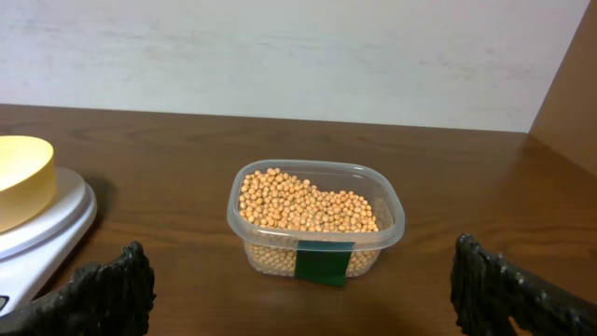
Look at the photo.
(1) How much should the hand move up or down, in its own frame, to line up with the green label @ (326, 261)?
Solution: 11.7 centimeters down
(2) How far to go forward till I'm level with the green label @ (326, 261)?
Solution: Approx. 13.7 centimeters
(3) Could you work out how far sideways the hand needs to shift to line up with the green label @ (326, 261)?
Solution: 2.6 centimeters to the right
